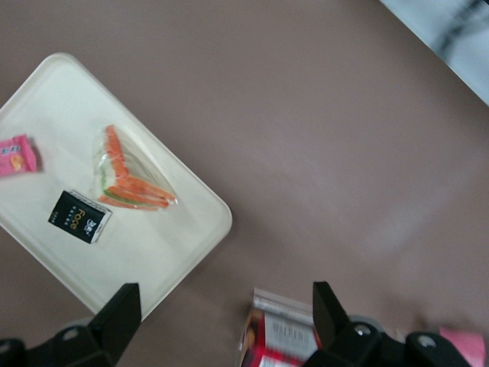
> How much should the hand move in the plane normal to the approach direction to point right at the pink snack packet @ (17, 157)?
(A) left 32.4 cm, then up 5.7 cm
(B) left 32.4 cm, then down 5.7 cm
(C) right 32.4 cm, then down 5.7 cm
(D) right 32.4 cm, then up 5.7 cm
A
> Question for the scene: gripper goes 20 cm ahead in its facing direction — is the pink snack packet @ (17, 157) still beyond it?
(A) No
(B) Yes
B
